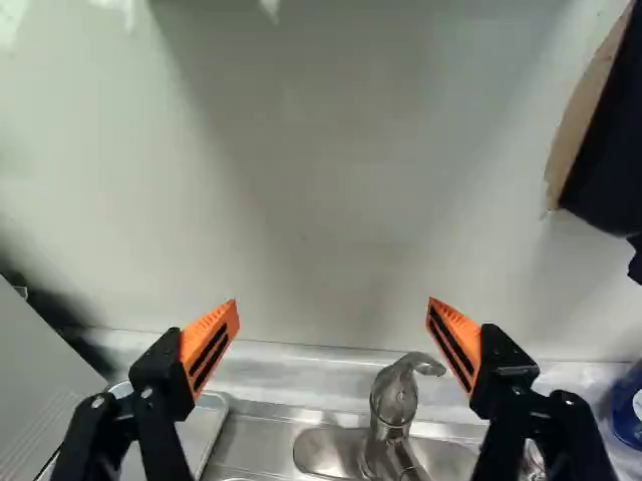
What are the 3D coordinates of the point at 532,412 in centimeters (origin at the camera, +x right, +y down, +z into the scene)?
(8.4, 6.7, 9.7)

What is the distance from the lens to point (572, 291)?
275 millimetres

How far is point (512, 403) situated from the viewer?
98 mm

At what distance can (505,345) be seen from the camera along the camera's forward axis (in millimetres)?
114

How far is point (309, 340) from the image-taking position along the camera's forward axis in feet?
1.270

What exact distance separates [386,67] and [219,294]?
336 millimetres

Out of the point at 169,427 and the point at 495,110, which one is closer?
the point at 169,427

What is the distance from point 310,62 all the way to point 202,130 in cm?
11.7

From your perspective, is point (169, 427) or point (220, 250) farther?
point (220, 250)

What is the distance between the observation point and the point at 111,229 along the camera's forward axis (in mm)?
308

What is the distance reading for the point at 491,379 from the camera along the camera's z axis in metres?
0.110

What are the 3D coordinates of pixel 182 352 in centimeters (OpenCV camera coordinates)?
(-7.6, 5.2, 12.3)

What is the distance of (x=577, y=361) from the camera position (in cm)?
34.3

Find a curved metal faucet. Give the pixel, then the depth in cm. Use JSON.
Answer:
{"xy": [393, 406], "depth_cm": 23.5}

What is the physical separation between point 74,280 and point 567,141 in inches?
25.49

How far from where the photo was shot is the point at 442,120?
0.644 feet

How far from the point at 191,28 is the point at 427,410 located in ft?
1.791

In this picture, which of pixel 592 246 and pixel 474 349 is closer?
pixel 474 349
